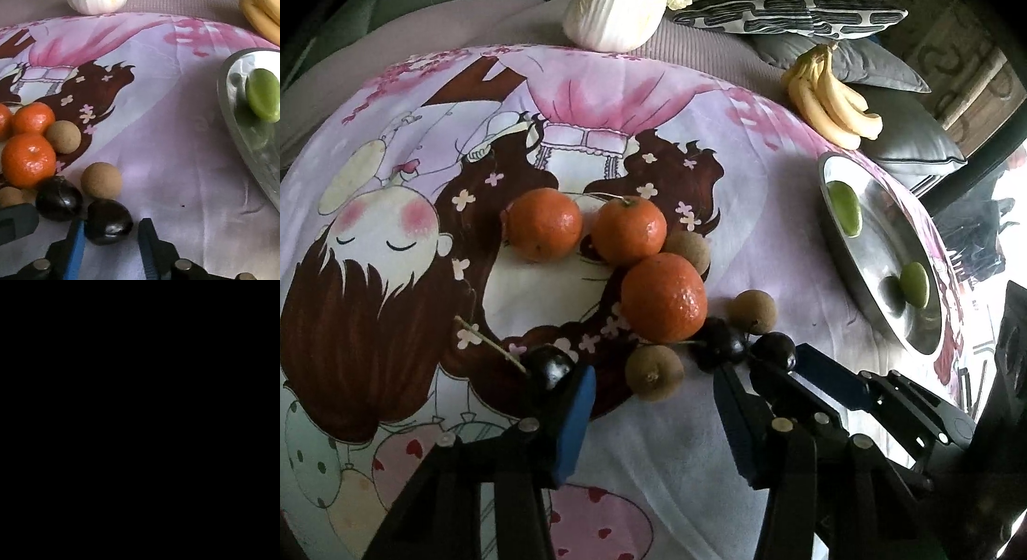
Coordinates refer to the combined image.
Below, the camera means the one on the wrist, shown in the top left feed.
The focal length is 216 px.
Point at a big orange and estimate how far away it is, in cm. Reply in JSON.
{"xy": [28, 160], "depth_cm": 13.7}
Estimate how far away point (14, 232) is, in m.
0.105
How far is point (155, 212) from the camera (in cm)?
13.1
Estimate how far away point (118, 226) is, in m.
0.119
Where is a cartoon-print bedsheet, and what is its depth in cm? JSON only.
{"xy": [175, 144], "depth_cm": 15.3}
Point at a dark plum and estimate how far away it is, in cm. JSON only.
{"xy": [107, 218], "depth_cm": 12.0}
